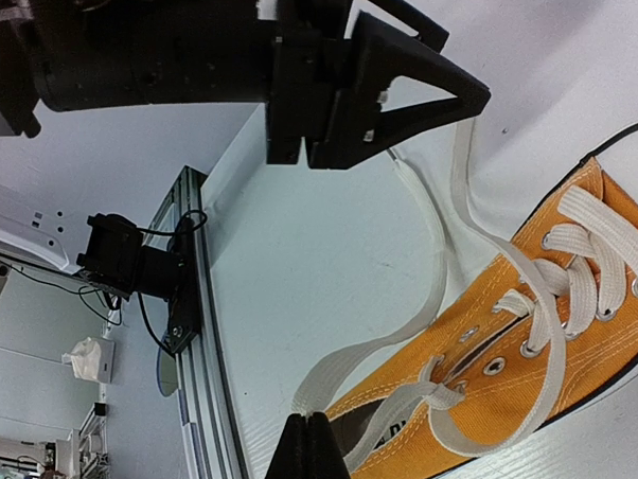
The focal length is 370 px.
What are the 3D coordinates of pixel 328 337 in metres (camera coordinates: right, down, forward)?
(0.007, 0.072, 0.264)

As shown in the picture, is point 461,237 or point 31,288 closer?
point 461,237

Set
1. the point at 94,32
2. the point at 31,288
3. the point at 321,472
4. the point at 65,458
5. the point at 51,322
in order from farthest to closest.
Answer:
the point at 51,322 → the point at 31,288 → the point at 65,458 → the point at 94,32 → the point at 321,472

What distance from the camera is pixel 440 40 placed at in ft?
0.596

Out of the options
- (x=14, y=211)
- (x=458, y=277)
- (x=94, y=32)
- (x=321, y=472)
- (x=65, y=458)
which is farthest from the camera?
(x=65, y=458)

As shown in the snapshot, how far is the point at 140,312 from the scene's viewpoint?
600 mm

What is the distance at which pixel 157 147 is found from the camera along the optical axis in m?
0.527

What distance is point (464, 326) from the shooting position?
140mm

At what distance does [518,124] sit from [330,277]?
17.6 centimetres

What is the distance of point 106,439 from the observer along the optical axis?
60.9 centimetres

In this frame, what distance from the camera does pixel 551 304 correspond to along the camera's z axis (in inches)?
4.40

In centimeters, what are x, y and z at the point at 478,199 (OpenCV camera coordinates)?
(9.6, -2.4, 20.6)

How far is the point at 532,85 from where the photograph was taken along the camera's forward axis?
19.3 cm

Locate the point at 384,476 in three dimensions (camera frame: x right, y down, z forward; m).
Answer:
(0.031, 0.111, 0.144)

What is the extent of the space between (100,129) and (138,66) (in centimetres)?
45.0

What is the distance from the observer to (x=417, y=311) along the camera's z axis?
8.47 inches

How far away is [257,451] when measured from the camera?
0.234 ft

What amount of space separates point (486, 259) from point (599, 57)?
148 millimetres

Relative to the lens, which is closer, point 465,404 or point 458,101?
point 465,404

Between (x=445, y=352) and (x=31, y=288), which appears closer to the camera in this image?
(x=445, y=352)

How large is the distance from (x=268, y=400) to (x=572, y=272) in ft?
0.843

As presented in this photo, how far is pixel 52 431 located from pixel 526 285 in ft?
9.555

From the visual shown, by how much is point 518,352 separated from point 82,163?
2.047 ft
